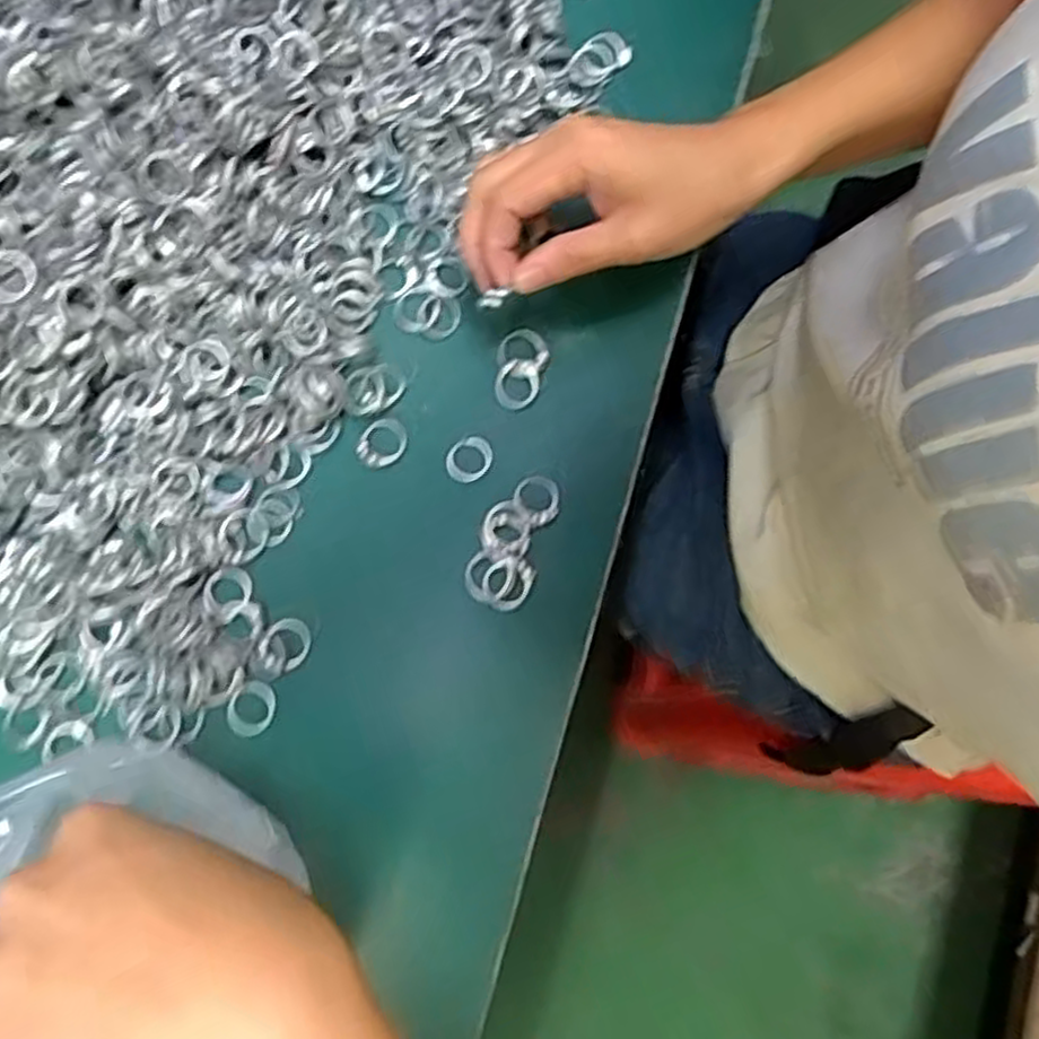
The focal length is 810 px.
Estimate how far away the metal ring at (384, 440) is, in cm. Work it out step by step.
Endpoints: (381, 418), (381, 469)
Actual size ~ 2.4 cm
Apparent size = 469 - 418 = 51 px
Distance from the camera = focal length * actual size / apparent size = 810 * 2.4 / 51 = 38.1 cm
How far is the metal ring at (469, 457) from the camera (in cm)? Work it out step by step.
Endpoints: (445, 459), (493, 459)
Actual size ~ 2.3 cm
Apparent size = 493 - 445 = 48 px
Distance from the camera = focal length * actual size / apparent size = 810 * 2.3 / 48 = 38.8 cm
